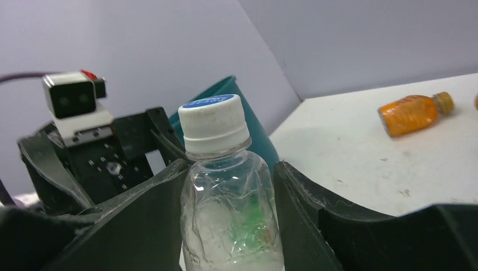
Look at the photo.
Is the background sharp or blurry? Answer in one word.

Blurry

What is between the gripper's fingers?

A clear plastic bottle with a white cap is between the gripper's fingers.

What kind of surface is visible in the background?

It is a plain, flat white surface, like a tabletop.

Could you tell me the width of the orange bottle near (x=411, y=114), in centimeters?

Approx. 6.6 centimeters.

